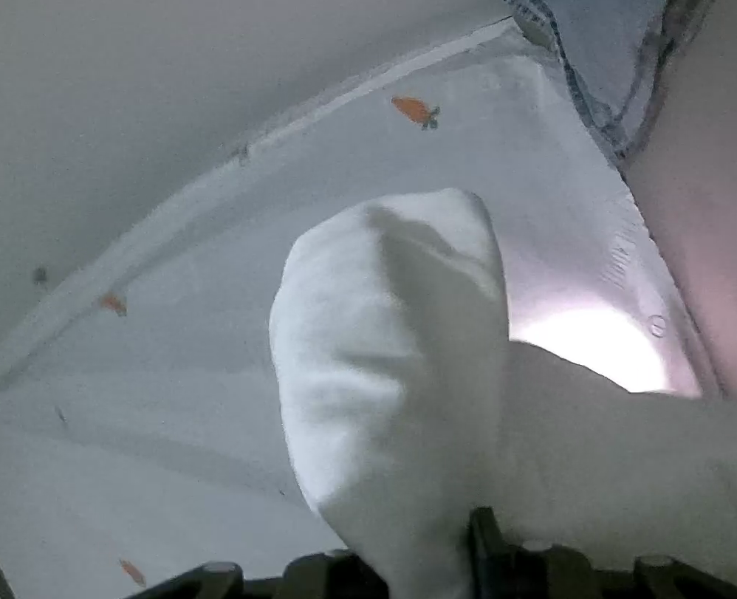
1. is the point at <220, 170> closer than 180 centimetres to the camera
Yes.
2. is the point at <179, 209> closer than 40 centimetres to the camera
No.
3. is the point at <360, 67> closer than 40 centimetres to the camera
No.
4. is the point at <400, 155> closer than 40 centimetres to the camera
No.
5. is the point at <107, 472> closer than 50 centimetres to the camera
No.
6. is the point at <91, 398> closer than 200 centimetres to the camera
Yes.
